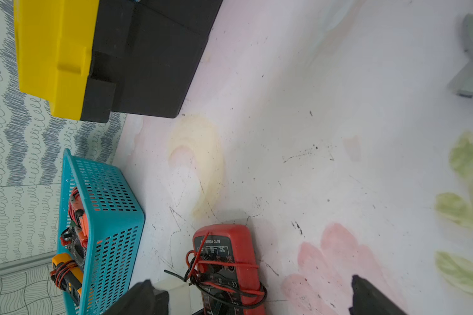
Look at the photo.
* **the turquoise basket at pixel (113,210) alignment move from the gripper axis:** 25.8 centimeters left; 15.3 centimeters down
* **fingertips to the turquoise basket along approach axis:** 26.4 centimeters
